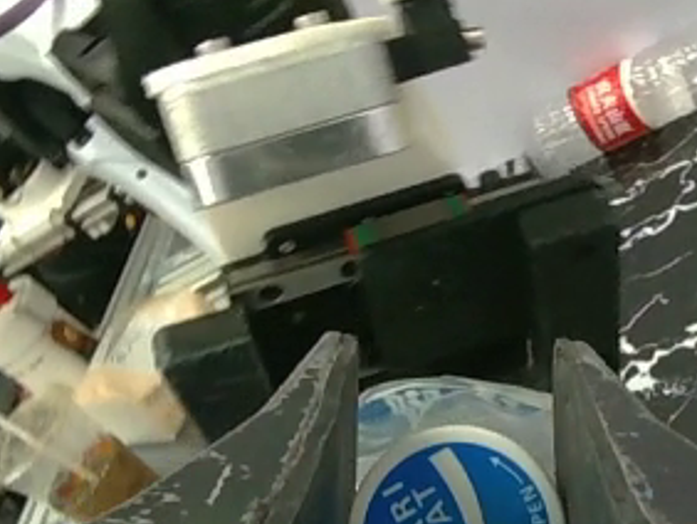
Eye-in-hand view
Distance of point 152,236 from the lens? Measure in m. It's about 1.320 m away.
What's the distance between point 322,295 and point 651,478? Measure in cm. Estimated: 14.9 cm.
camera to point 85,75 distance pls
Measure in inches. The camera is 14.0 in from point 85,75.
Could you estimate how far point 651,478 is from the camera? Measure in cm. Depth: 8.7 cm.
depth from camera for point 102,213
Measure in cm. Roughly 150.9 cm from the viewpoint.
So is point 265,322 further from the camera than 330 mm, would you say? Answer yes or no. No.
